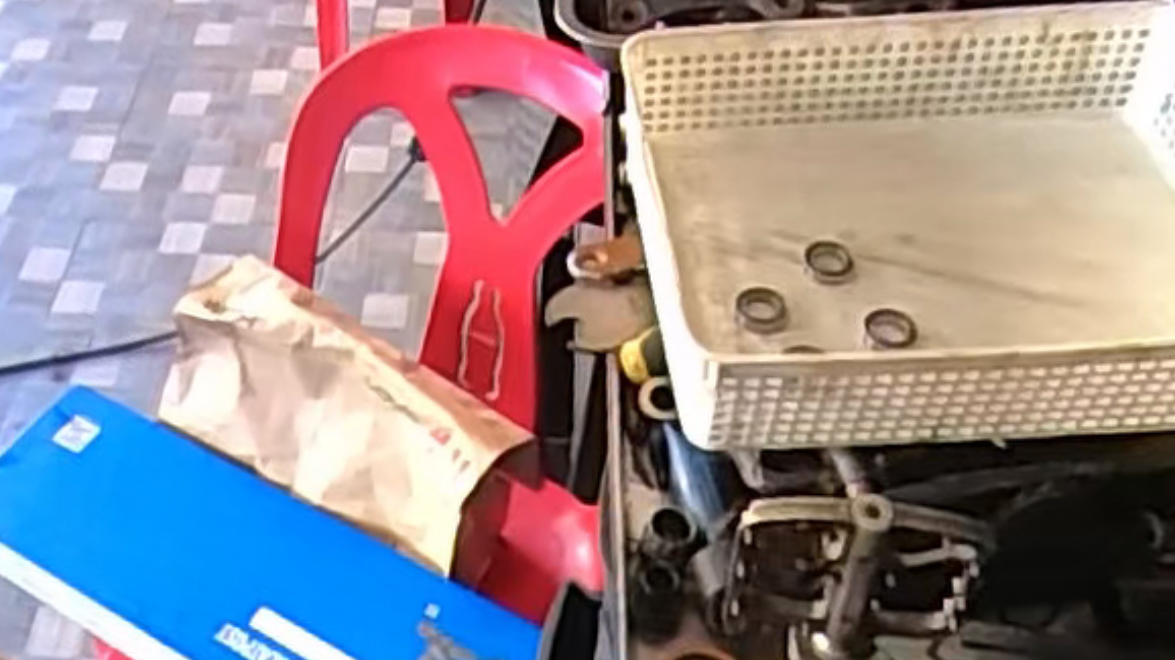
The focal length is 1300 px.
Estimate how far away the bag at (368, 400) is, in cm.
110.3
